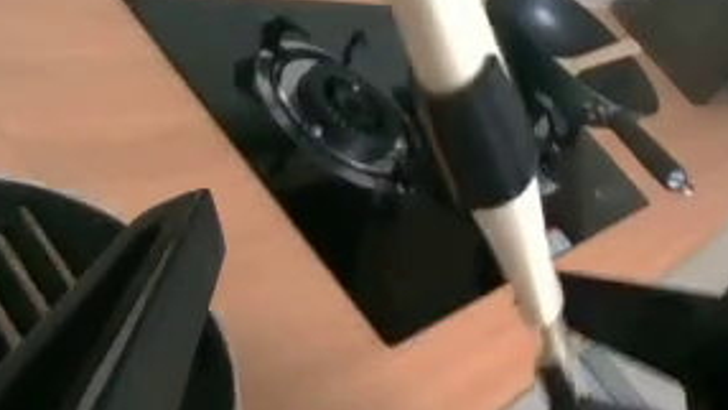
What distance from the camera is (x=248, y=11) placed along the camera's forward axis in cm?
84.9

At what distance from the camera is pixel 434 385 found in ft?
2.28

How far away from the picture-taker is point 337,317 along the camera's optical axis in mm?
671

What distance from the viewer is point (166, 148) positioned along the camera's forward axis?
26.50 inches

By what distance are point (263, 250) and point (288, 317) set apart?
6.0 cm

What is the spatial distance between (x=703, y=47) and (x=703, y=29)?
32 millimetres

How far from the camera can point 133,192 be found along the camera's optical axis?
0.62 metres

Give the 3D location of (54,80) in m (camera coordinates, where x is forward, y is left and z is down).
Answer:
(0.661, 0.230, -0.093)

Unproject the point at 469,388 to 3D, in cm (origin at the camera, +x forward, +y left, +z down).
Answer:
(72.0, -9.5, 16.3)

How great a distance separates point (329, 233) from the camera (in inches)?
28.62

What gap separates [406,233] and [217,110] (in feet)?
0.68

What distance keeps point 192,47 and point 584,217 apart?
0.49 metres

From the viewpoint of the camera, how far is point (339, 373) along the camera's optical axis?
643mm

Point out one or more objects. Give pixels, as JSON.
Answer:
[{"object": "black band", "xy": [479, 126]}]

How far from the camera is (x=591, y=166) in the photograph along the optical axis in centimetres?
101.5
